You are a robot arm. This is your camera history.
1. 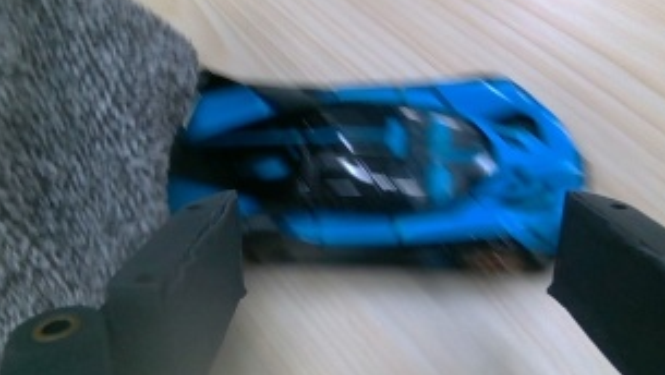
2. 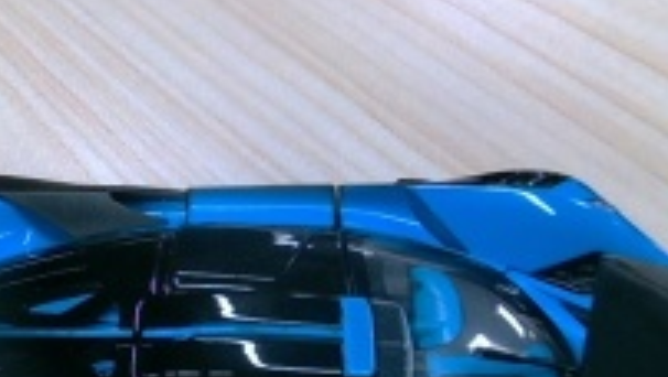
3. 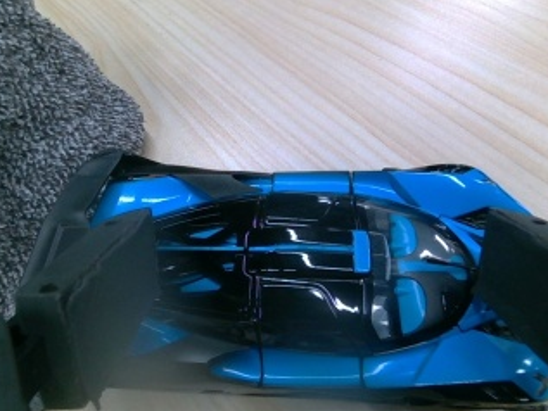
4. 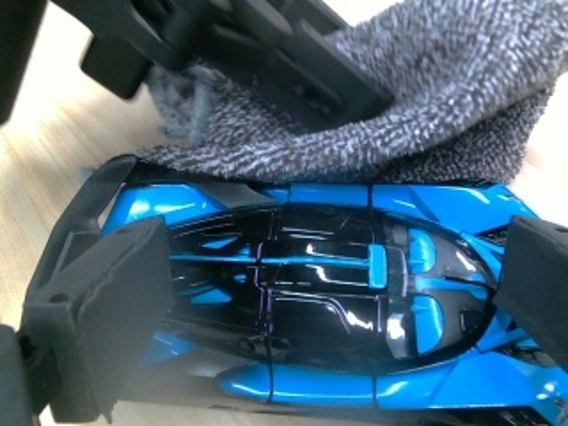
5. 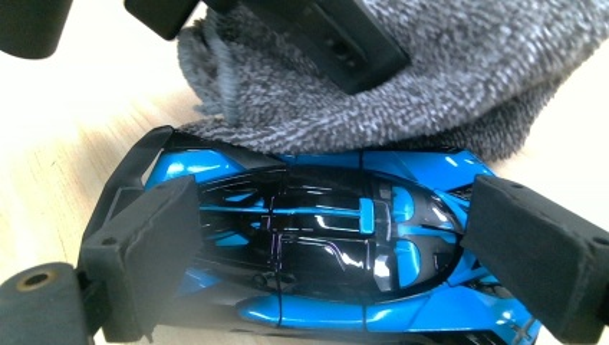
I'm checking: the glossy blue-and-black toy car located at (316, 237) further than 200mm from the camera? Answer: No.
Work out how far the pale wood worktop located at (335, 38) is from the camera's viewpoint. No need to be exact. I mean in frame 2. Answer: About 173mm from the camera.
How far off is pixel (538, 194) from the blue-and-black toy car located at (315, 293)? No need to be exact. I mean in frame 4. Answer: About 97mm apart.
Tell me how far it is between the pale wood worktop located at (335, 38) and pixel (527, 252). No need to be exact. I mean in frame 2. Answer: approx 82mm
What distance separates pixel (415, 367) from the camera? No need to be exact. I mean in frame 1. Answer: Somewhere near 144mm.
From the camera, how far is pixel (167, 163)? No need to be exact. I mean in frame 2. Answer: Pixel (167, 163) sits about 149mm away.
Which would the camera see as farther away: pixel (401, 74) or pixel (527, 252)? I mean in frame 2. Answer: Pixel (401, 74) is further.
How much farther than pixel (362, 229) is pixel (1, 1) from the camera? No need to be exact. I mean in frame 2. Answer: Approximately 70mm.
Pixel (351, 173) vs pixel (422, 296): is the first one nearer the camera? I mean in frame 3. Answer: No.
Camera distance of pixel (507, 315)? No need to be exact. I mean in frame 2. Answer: Its depth is about 97mm.
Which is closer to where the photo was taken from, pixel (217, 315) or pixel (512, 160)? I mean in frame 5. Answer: It looks like pixel (217, 315) is nearer.
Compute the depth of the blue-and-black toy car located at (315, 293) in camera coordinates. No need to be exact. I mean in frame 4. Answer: 89mm from the camera.
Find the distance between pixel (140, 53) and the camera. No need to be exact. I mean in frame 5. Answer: The depth is 199mm.
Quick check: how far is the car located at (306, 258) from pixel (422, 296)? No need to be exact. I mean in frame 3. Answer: roughly 29mm
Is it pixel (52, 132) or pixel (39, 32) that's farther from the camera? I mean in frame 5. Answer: The farther one is pixel (52, 132).
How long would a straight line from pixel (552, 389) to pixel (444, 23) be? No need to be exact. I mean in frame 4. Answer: 94mm or so.
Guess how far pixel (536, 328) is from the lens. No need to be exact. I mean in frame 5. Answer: Maybe 78mm.
